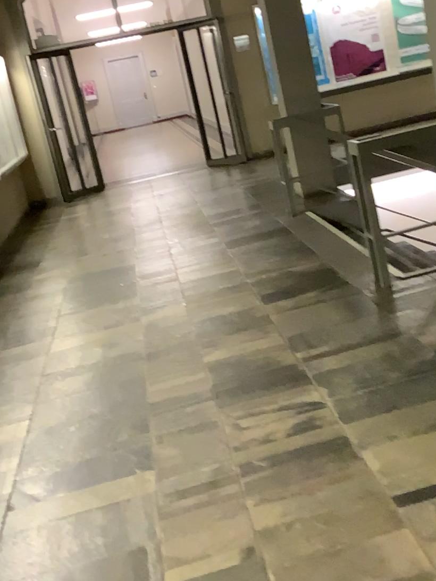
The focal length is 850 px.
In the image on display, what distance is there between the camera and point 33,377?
4.78m

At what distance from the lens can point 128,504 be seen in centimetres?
321

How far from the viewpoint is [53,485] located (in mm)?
3496

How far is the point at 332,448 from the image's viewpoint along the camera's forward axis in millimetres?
3241

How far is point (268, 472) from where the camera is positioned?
10.4 feet

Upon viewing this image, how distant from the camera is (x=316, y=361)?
4146 millimetres

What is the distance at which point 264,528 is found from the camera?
9.24ft
